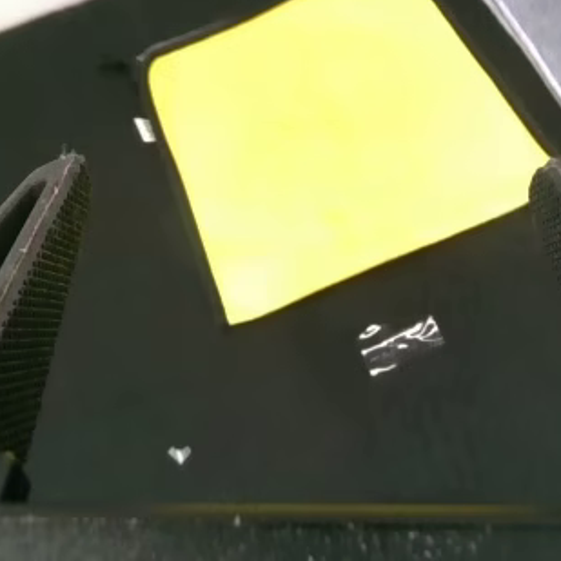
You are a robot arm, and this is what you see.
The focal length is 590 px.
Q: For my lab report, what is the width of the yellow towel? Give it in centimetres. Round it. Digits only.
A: 28
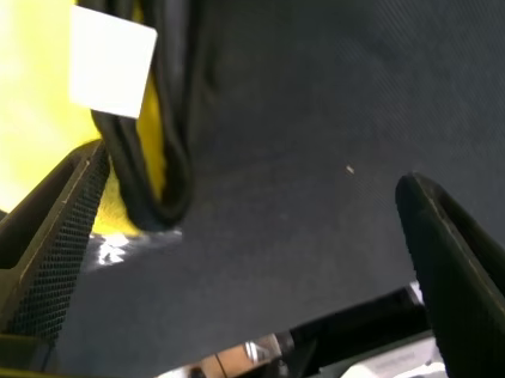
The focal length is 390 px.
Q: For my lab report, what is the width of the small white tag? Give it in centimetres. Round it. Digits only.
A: 3
